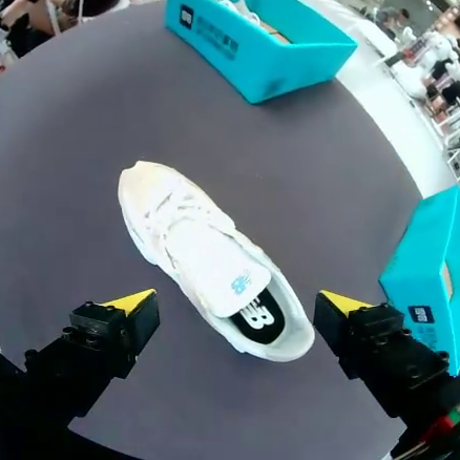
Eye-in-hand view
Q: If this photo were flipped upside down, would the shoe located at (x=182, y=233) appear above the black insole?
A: no
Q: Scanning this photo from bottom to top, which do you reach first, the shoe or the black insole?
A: the black insole
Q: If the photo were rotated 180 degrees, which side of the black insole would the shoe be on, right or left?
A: right
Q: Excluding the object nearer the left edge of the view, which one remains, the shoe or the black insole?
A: the black insole
